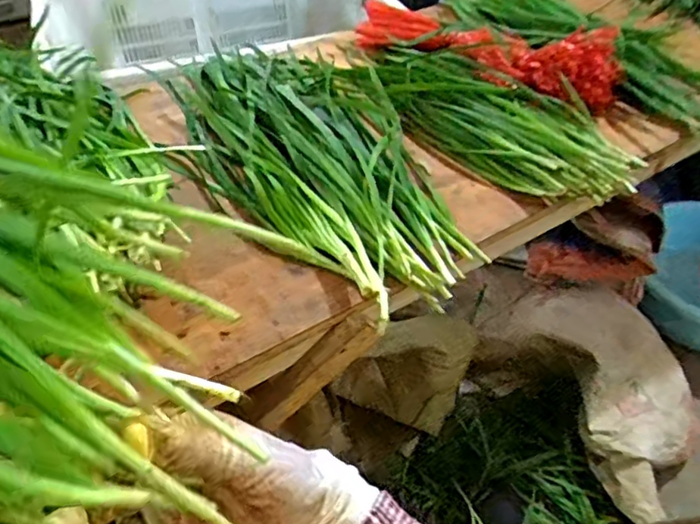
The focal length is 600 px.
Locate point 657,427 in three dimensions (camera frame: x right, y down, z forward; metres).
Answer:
(0.405, 0.218, 0.793)

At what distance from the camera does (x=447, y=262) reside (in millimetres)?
515

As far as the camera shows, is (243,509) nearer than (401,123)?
Yes

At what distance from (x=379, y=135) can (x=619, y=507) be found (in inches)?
22.18

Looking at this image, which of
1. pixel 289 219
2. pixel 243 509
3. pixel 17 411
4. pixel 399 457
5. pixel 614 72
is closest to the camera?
pixel 17 411

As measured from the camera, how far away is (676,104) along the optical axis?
620mm

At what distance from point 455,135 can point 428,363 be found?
0.32 m

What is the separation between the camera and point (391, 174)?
1.865ft

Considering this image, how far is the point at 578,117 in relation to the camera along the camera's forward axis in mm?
603

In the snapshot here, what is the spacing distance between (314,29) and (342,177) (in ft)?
2.97

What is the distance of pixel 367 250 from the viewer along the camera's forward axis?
51.5 cm

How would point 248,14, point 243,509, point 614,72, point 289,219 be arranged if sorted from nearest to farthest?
1. point 243,509
2. point 289,219
3. point 614,72
4. point 248,14

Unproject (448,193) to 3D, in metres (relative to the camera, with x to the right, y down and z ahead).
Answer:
(0.098, -0.068, 0.595)

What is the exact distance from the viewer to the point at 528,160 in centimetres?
56.8

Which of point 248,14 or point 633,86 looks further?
point 248,14

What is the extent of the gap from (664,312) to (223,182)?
697 mm

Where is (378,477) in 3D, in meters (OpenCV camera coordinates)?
(0.040, 0.302, 0.846)

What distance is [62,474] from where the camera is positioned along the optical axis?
0.21 meters

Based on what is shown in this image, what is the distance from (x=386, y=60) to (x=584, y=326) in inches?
18.45

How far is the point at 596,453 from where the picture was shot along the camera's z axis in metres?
0.80

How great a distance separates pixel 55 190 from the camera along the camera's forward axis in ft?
0.73

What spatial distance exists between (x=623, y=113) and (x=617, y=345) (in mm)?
348
